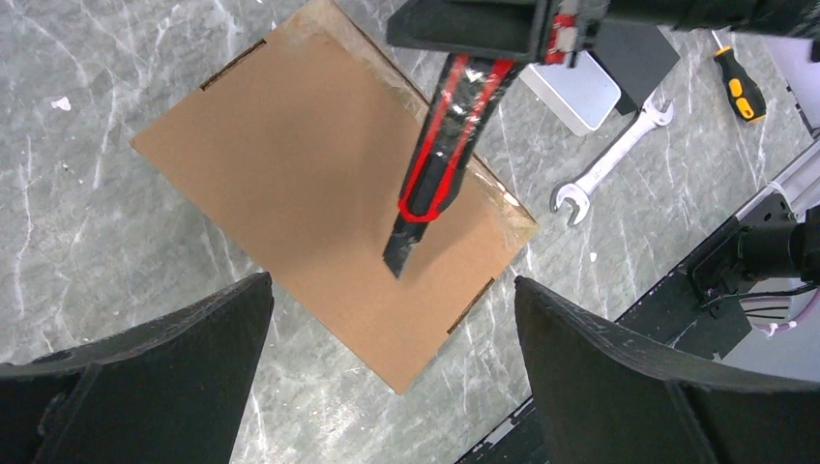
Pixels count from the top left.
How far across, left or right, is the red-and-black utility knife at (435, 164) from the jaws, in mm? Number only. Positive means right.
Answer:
20
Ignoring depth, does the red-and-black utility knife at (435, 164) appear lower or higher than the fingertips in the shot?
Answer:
Higher.
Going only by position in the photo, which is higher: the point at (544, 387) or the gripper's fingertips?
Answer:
The gripper's fingertips.
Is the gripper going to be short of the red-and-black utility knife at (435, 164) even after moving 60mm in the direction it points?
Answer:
Yes.
